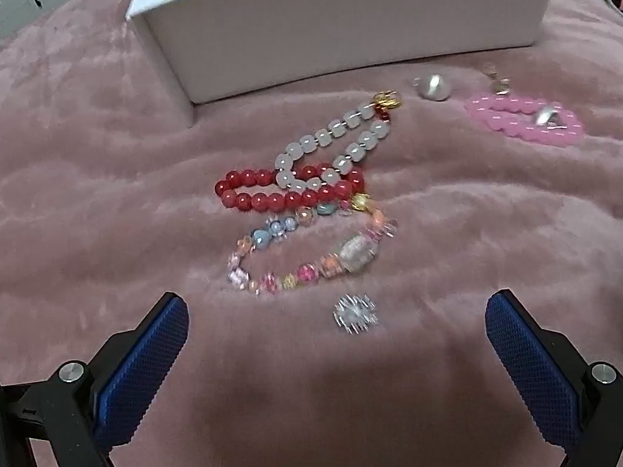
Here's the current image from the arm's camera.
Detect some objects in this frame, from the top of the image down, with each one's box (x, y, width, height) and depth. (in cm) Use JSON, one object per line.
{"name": "pink bead bracelet", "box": [465, 93, 120, 53], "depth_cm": 22.7}
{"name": "red bead bracelet", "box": [214, 163, 151, 50], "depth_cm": 21.3}
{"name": "colorful beaded bracelet", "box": [228, 193, 169, 101], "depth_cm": 18.9}
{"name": "silver spiky bead", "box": [333, 295, 45, 39], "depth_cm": 17.2}

